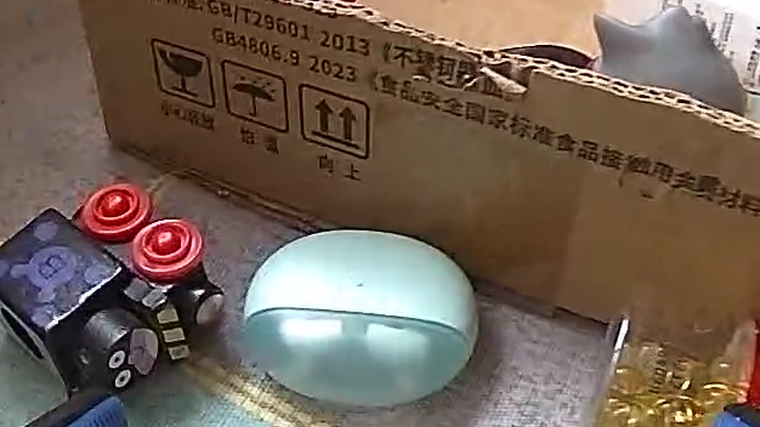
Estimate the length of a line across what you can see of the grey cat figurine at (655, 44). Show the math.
Actual size: about 4.1 cm
Edges: (594, 26), (734, 69)
Size in the image = sqrt((734 - 594)^2 + (69 - 26)^2) = 146 px
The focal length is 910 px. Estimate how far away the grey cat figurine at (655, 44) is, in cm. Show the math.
Distance from the camera = focal length * actual size / size in the image = 910 * 4.1 / 146 = 25.6 cm
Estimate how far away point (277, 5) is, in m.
0.218
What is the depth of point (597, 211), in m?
0.218
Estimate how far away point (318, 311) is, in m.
0.223
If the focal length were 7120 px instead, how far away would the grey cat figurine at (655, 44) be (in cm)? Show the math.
Distance from the camera = focal length * actual size / size in the image = 7120 * 4.1 / 146 = 199.9 cm
